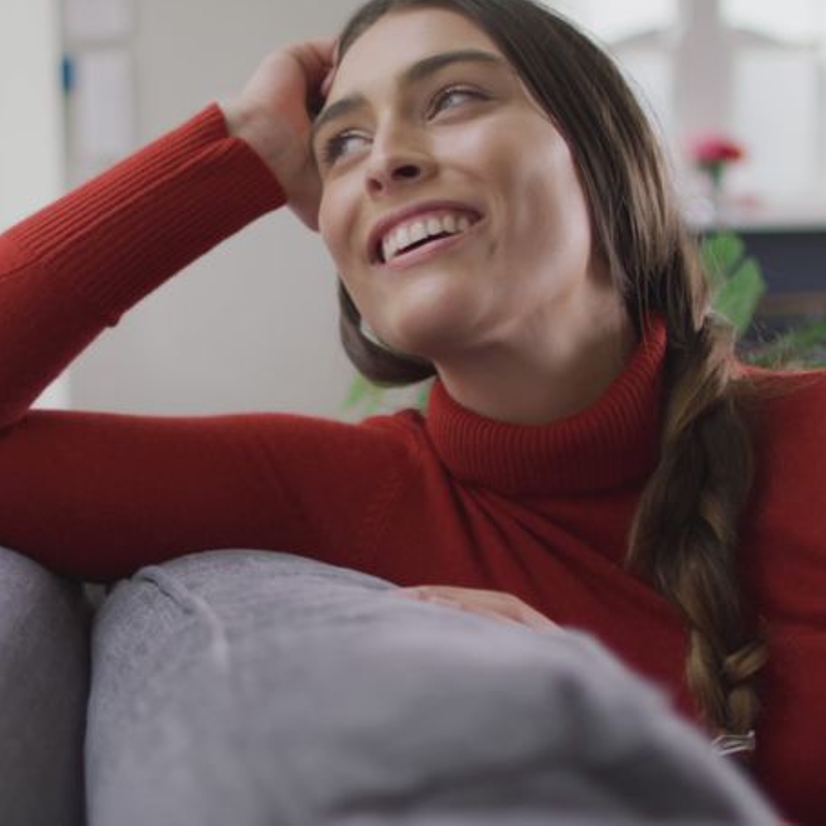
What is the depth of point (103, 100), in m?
3.832
